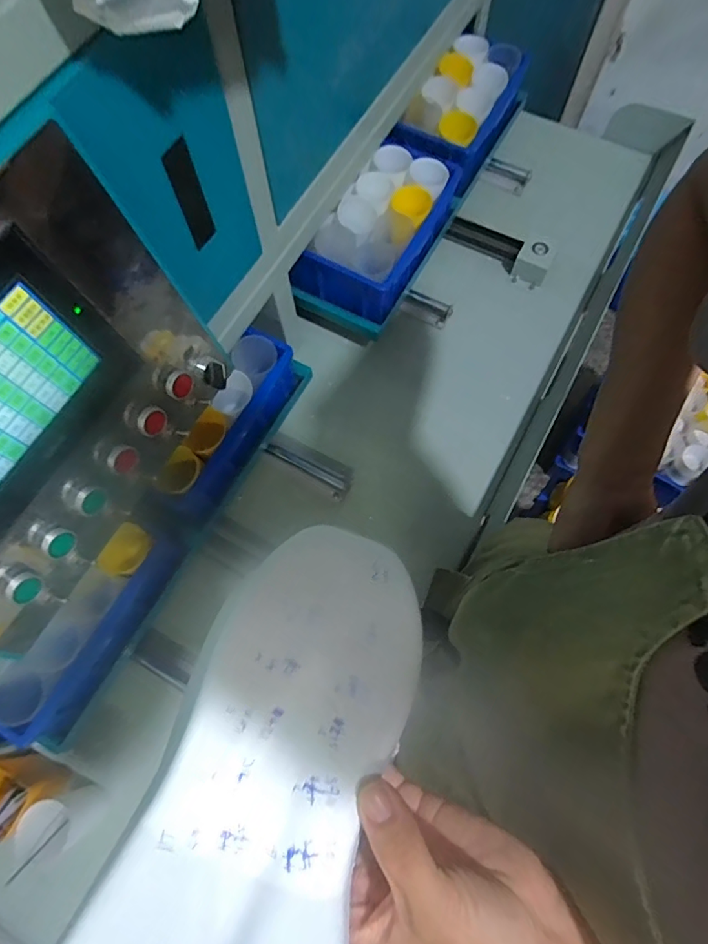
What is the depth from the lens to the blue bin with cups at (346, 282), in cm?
81.7
